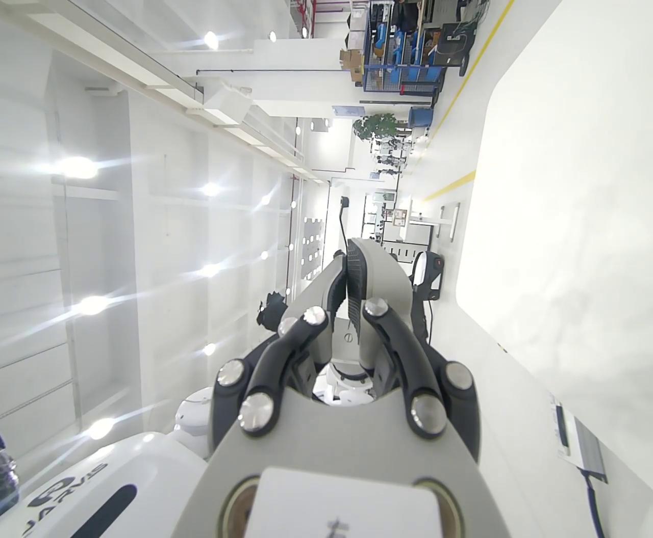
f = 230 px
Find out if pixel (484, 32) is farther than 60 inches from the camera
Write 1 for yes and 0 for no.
1
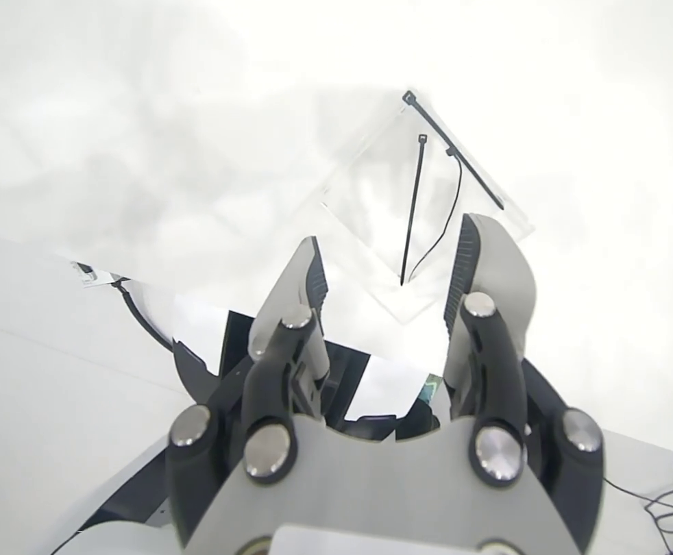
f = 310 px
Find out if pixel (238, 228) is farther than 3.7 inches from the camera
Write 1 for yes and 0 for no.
1
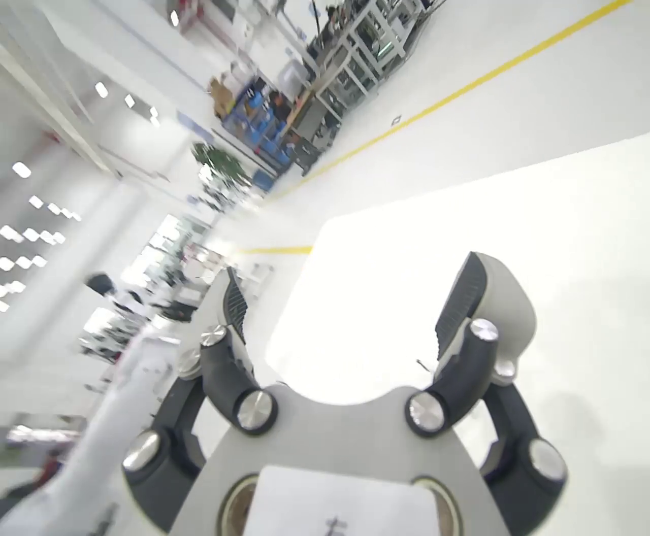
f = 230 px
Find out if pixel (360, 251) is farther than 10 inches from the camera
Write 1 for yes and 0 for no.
1
